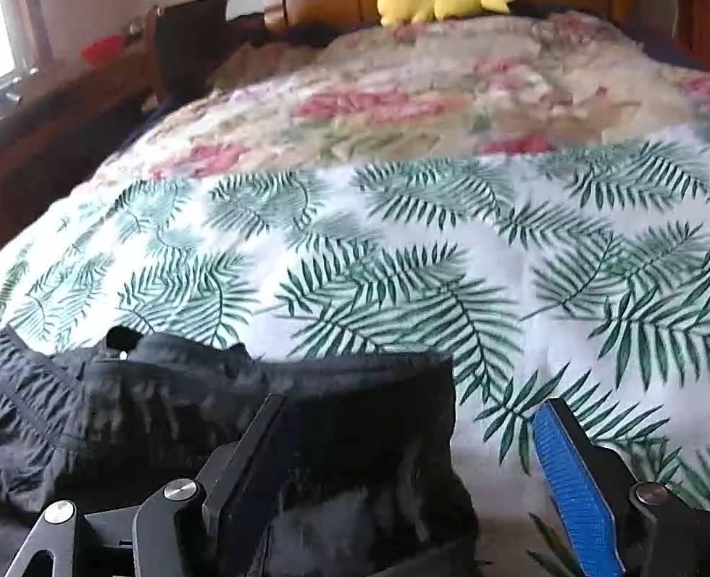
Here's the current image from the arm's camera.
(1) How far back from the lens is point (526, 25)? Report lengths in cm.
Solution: 110.2 cm
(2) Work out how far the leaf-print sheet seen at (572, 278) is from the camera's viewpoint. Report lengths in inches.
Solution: 11.9 in
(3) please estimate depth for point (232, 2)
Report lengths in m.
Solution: 1.679 m
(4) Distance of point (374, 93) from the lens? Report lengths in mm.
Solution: 877 mm
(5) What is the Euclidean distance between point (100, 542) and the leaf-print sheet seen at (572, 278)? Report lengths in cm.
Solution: 32.1 cm
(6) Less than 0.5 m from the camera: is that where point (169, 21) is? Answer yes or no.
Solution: no
